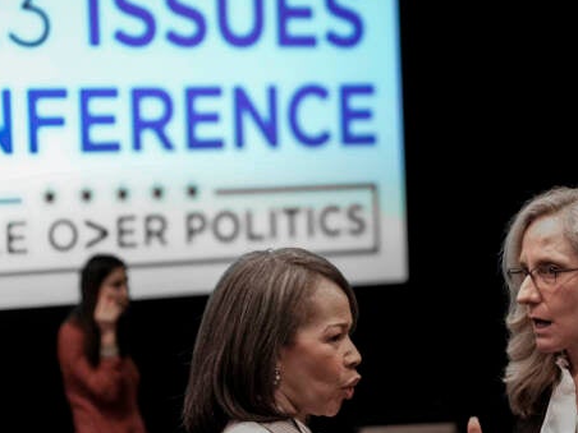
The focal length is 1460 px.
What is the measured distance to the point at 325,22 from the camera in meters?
7.69

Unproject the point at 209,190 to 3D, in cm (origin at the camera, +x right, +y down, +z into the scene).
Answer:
(-41, -13, 746)

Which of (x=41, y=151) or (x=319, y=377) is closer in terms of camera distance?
(x=319, y=377)

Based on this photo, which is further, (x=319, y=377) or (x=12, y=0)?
(x=12, y=0)

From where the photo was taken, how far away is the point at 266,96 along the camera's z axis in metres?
7.56

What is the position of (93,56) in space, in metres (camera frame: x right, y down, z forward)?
(-0.97, -0.79, 7.22)

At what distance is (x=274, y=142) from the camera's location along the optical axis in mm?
7594

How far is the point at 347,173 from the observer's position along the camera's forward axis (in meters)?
7.77

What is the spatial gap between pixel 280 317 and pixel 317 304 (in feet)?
0.21

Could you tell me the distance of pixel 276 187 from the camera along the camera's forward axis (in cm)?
760

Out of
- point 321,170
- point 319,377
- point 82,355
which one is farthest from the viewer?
point 321,170

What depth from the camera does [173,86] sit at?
736 centimetres

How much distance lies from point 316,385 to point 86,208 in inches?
200

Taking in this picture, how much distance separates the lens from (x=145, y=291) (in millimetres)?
7352

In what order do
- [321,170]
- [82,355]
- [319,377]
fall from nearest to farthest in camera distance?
[319,377] < [82,355] < [321,170]

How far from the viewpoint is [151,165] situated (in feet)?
24.1

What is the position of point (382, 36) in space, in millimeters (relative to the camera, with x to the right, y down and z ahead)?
(504, -967, 7849)

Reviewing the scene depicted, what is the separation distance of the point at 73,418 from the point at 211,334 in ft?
16.0

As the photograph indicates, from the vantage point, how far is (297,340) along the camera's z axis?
2228mm

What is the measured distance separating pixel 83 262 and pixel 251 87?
1249mm

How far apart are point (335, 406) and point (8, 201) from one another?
16.4 feet

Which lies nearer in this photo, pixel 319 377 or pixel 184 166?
pixel 319 377

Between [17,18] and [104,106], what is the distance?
1.98 ft
